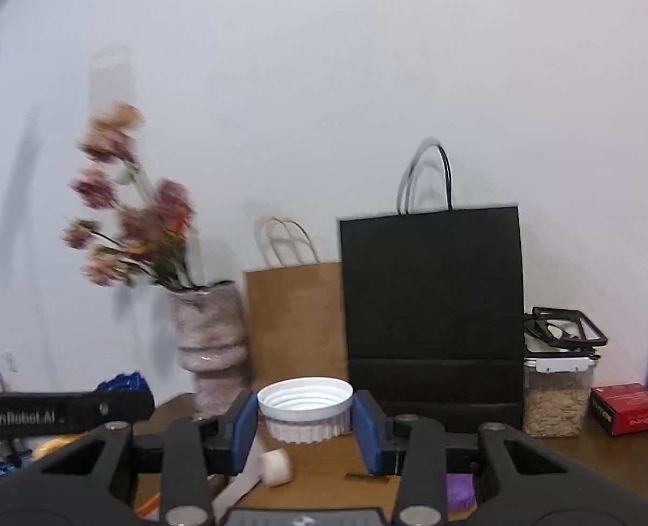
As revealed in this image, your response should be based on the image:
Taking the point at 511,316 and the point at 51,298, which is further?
the point at 51,298

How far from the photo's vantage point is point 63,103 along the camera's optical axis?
964 millimetres

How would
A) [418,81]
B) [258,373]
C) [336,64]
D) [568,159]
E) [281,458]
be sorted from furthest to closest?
[258,373] > [336,64] > [418,81] > [568,159] > [281,458]

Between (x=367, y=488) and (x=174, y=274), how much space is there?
491 millimetres

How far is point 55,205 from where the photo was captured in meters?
1.01

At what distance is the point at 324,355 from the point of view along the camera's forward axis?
0.62 meters

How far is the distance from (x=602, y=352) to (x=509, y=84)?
45.0cm

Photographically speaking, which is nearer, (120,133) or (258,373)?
(120,133)

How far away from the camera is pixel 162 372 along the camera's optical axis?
896 millimetres

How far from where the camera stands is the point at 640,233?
0.48 metres

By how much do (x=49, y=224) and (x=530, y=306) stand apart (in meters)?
1.29

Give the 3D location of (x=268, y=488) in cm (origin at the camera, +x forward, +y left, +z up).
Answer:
(44.7, 6.9, -28.7)

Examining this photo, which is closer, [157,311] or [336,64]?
[336,64]

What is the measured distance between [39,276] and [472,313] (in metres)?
1.31

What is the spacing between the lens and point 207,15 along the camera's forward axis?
28.80 inches

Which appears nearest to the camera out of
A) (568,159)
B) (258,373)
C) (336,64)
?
(568,159)

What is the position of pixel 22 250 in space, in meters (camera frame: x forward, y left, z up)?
(1.141, 1.088, 0.077)

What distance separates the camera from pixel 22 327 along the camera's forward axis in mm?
1203

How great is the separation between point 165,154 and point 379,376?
2.118 ft

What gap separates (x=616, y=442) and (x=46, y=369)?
1624 millimetres

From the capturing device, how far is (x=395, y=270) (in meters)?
0.54

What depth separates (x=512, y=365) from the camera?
0.47 metres

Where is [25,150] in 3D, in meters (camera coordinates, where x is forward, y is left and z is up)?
(1.080, 1.041, 0.434)
